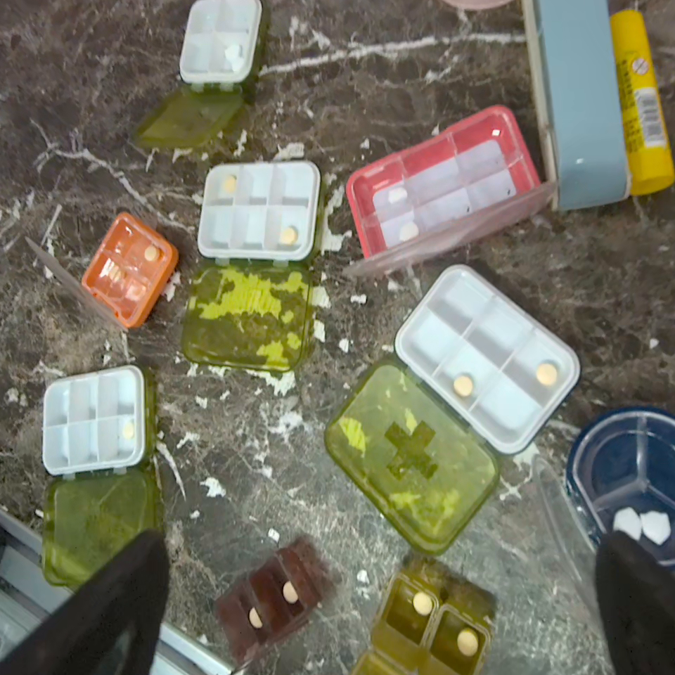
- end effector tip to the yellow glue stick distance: 26.0 cm
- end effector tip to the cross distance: 20.3 cm
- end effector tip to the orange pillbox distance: 33.8 cm
